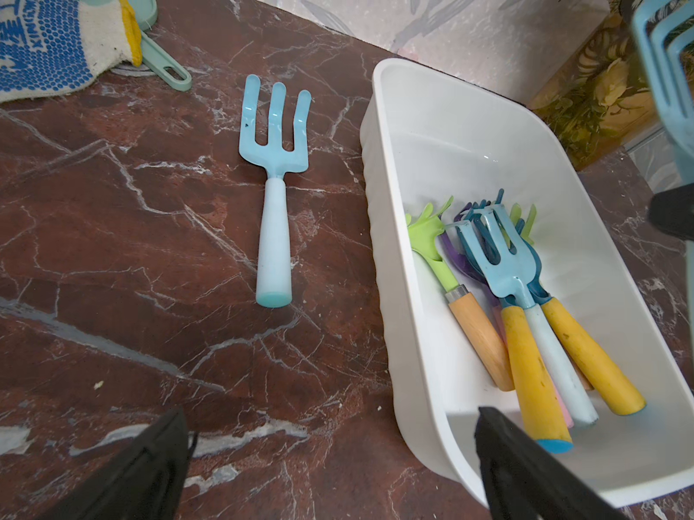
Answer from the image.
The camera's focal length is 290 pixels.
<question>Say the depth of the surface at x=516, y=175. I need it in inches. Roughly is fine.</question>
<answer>15 in</answer>
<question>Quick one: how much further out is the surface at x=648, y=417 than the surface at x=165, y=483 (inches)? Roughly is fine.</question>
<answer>7 in</answer>
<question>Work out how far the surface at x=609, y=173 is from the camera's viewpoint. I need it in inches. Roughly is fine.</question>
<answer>23 in</answer>
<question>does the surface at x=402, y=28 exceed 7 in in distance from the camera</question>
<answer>yes</answer>
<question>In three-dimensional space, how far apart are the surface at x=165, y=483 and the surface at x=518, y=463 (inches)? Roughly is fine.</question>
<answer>4 in</answer>
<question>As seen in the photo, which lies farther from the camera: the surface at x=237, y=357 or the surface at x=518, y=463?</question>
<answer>the surface at x=237, y=357</answer>
